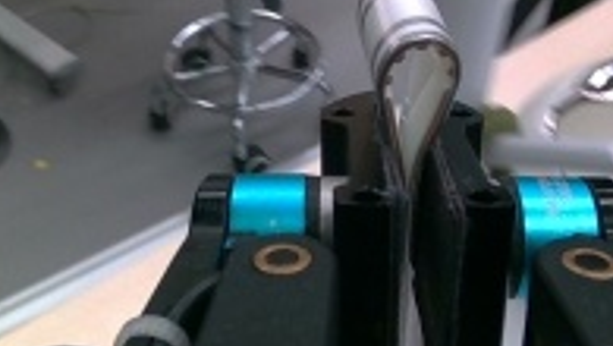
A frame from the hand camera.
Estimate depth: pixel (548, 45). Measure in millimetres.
554
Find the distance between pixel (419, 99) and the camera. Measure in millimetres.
92
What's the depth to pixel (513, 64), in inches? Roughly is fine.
21
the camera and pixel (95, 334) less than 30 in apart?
Yep
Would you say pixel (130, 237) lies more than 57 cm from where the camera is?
Yep
